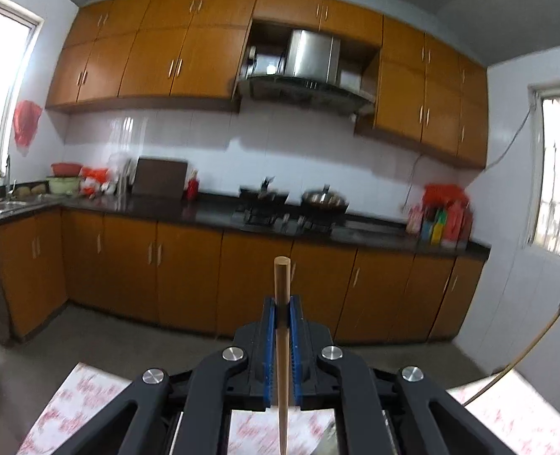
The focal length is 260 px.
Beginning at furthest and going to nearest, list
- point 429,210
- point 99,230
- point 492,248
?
1. point 429,210
2. point 492,248
3. point 99,230

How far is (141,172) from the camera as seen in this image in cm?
173.7

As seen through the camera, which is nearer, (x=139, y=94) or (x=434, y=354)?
(x=139, y=94)

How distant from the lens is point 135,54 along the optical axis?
4.192 feet

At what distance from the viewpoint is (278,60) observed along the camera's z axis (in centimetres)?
171.8

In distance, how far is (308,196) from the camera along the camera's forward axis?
1630mm

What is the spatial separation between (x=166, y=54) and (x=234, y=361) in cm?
186.3

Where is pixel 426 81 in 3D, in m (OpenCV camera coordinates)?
(1.073, -1.094, 1.463)

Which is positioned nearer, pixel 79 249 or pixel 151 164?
pixel 79 249

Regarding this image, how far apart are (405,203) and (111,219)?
7.155 ft

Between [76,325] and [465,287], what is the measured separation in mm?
2806

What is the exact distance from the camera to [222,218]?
58.54 inches

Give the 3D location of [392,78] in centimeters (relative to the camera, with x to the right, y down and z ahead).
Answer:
(76.8, -103.9, 145.3)

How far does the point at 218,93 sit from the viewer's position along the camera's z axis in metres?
1.40

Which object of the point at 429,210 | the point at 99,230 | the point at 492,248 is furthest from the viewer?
the point at 429,210

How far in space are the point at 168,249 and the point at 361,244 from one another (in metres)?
1.10

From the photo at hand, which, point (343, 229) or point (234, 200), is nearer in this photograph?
point (343, 229)

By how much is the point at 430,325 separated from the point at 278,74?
2.01 m

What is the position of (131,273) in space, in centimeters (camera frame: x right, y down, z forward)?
(-89.7, 26.6, 136.5)

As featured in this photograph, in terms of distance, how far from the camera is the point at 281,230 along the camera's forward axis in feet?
4.68

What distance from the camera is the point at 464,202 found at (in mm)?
1764

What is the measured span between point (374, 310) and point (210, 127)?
1.74 meters

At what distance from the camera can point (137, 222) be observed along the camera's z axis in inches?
51.56
